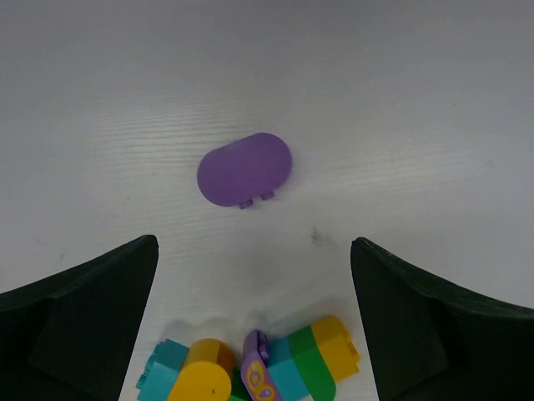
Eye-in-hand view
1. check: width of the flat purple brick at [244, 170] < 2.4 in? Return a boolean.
true
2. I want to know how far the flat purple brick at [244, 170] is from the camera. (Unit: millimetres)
It's 207 mm away.
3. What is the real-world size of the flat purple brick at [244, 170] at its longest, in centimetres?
6.1 cm, roughly.
